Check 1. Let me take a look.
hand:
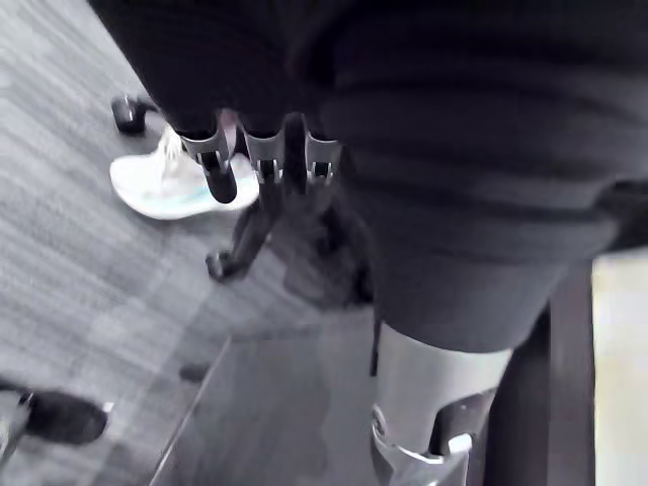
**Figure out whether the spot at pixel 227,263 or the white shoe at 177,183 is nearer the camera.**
white shoe at 177,183

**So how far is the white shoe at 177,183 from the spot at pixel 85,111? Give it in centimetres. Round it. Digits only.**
21

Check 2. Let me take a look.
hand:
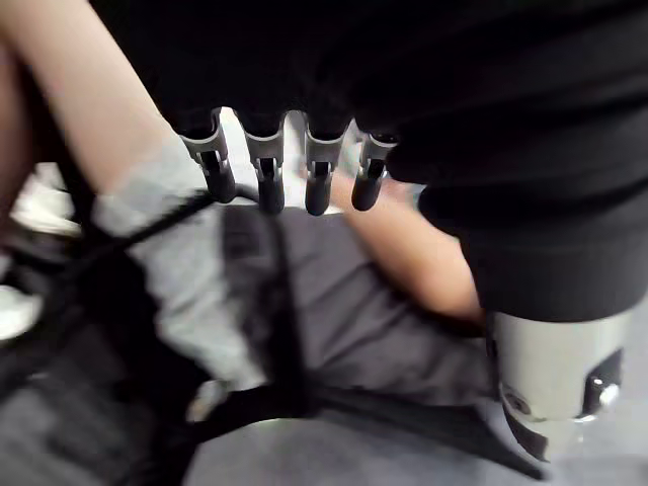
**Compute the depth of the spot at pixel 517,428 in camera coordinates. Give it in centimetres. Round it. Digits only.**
16

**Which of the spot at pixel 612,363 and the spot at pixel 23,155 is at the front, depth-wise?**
spot at pixel 612,363

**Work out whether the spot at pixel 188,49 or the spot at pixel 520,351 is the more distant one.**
spot at pixel 520,351

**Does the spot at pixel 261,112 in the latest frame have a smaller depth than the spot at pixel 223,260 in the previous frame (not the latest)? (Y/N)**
Y

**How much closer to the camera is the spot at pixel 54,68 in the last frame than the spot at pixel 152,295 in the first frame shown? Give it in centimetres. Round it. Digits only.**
32

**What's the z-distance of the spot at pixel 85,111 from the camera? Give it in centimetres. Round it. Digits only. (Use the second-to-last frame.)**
56

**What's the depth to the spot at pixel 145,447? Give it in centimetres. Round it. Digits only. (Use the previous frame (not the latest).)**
53

